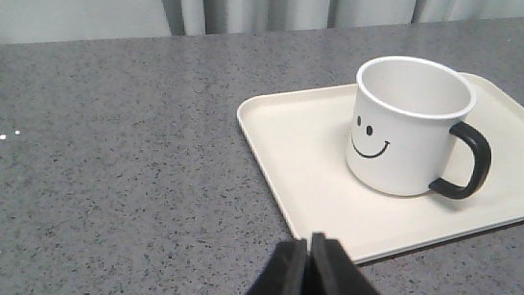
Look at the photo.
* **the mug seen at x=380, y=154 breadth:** 0.099 meters.
